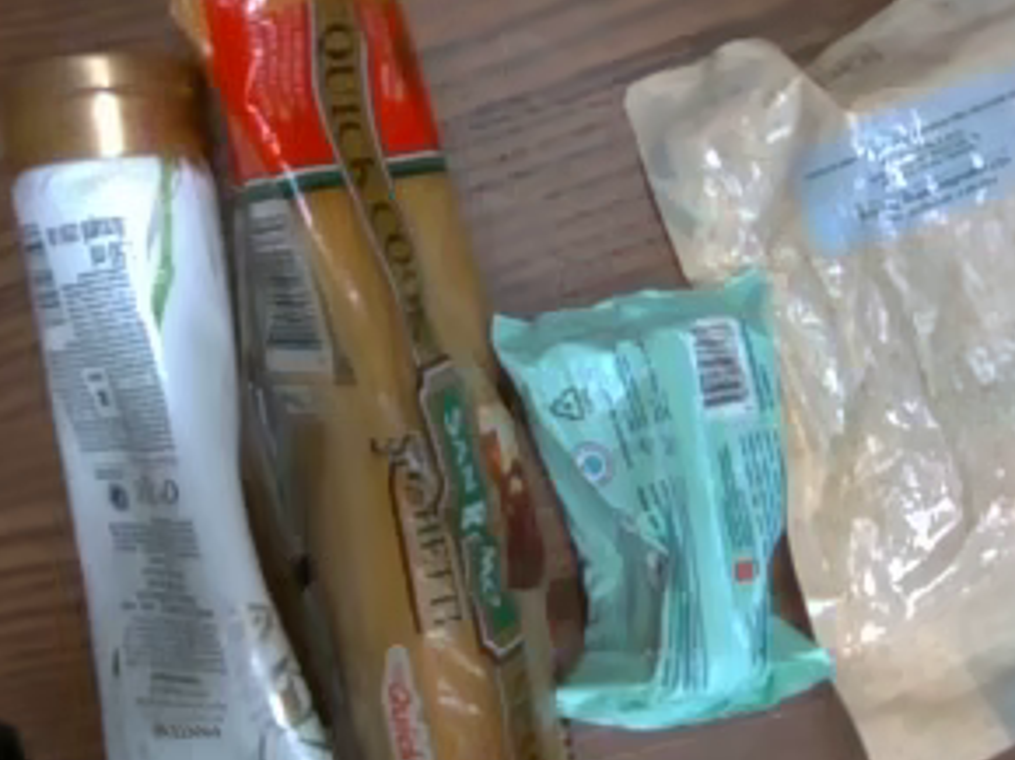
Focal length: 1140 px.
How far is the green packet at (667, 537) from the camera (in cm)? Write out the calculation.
Actual span: about 12.3 cm
Edges: (626, 294), (699, 719)
Span in pixels = sqrt((699 - 626)^2 + (719 - 294)^2) = 431 px
Depth = focal length * actual span / span in pixels = 1140 * 12.3 / 431 = 32.5 cm
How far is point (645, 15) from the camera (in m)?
0.34
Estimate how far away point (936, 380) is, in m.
0.34
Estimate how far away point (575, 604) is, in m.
0.35
